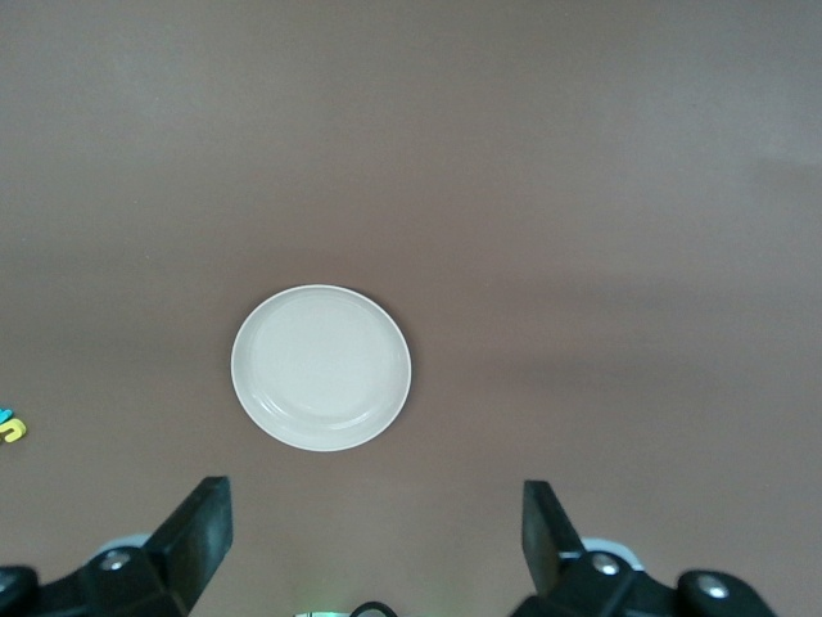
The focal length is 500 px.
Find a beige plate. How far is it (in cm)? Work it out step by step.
Pixel: (320, 368)
Opposite edges: (231, 368), (411, 368)
Size in the image = 411 - 231 = 180 px
True size ≈ 19.9 cm
Depth = focal length * true size / size in the image = 500 * 19.9 / 180 = 55.3 cm
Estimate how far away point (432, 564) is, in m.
0.66
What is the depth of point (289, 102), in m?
0.49
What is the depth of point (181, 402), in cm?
58.7
